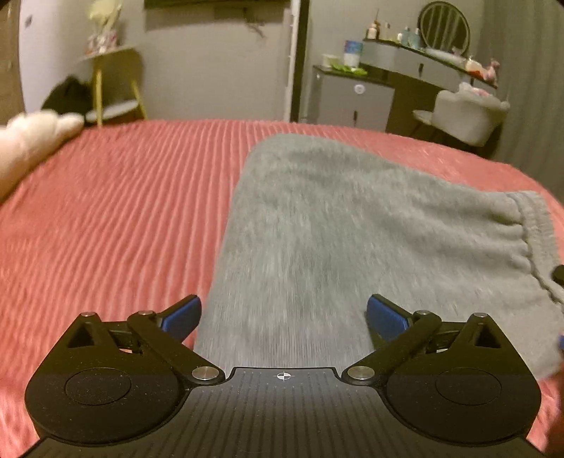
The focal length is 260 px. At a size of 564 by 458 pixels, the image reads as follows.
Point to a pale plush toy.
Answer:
[28,140]

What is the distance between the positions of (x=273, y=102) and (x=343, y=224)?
66.18 inches

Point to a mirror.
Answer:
(444, 31)

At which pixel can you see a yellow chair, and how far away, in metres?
(98, 94), 1.107 metres

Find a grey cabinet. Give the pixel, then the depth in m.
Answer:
(352, 98), 1.182 m

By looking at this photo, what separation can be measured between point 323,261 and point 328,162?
110mm

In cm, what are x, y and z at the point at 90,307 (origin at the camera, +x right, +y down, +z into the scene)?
(-15.0, 5.8, 15.7)

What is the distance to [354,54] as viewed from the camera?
1.267m

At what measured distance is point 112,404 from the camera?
1.66 inches

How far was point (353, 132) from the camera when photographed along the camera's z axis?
0.456m

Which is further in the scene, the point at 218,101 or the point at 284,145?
the point at 218,101

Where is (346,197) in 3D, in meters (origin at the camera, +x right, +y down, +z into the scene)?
(0.054, -0.030, 0.220)

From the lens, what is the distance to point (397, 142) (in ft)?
1.486

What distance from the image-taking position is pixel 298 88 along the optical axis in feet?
4.332

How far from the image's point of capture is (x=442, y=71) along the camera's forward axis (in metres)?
1.037

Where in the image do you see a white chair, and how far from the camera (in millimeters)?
(465, 112), 972 millimeters

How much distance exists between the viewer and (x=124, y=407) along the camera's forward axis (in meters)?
0.043

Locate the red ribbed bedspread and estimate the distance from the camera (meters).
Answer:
[112,218], 0.234 meters

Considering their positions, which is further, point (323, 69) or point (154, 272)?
point (323, 69)

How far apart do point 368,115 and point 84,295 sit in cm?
140.7

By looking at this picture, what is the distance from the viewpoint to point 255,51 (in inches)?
54.78

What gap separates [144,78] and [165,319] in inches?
77.49

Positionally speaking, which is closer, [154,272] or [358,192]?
[154,272]
